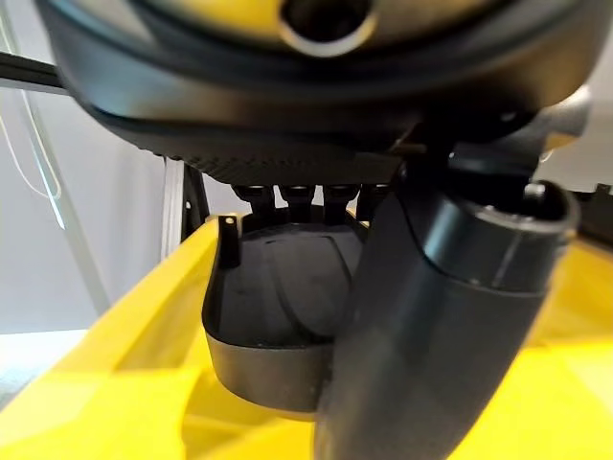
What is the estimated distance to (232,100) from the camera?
5.3 centimetres

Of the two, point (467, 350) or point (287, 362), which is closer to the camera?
point (467, 350)

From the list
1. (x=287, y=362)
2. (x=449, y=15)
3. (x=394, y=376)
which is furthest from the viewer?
(x=287, y=362)

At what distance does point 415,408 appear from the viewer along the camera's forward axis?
65mm

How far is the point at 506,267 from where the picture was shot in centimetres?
4.9

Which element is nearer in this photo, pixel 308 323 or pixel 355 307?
pixel 355 307

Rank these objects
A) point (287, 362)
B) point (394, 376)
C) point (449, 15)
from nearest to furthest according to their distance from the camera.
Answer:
point (449, 15), point (394, 376), point (287, 362)

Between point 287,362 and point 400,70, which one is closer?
point 400,70

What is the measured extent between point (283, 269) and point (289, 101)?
0.285 feet

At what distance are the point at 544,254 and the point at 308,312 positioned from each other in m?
0.077

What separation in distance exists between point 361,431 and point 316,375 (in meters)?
0.027

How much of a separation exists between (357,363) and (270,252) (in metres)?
0.081

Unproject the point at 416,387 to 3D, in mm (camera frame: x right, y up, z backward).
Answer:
(21, -31, -62)

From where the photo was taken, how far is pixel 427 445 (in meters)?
0.071

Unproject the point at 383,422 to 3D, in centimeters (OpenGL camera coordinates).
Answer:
(1.5, -4.3, -7.0)

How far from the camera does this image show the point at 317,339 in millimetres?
100

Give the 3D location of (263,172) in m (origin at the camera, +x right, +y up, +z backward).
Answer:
(-0.016, 0.020, -0.085)

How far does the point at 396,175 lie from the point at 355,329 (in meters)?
0.038

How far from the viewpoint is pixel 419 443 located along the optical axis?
0.071 metres

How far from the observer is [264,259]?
5.38 inches

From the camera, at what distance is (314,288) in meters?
0.118

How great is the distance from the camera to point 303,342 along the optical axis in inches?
4.03

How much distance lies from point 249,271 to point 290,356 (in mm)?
48
